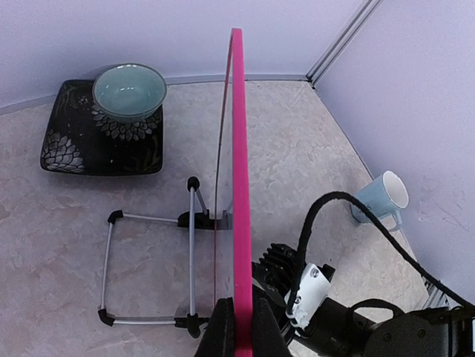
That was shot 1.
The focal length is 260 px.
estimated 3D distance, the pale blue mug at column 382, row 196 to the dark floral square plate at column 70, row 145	55 centimetres
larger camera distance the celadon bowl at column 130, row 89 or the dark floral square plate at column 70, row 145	the celadon bowl
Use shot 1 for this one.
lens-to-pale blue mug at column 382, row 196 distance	45 centimetres
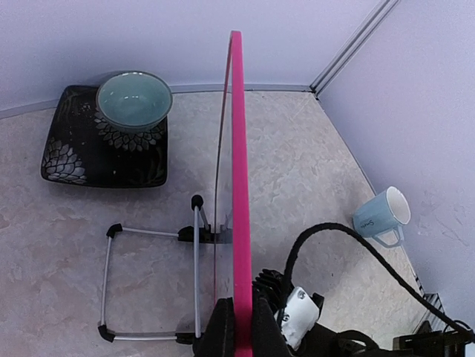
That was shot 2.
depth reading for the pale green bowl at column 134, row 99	40 centimetres
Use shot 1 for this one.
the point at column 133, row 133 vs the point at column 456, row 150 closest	the point at column 133, row 133
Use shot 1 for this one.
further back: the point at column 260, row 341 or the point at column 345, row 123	the point at column 345, row 123
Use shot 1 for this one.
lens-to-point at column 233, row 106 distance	12 centimetres
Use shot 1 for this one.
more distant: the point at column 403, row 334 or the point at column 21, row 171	the point at column 21, row 171
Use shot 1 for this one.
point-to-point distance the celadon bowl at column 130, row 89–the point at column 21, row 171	23 centimetres
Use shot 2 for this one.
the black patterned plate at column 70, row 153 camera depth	34 centimetres
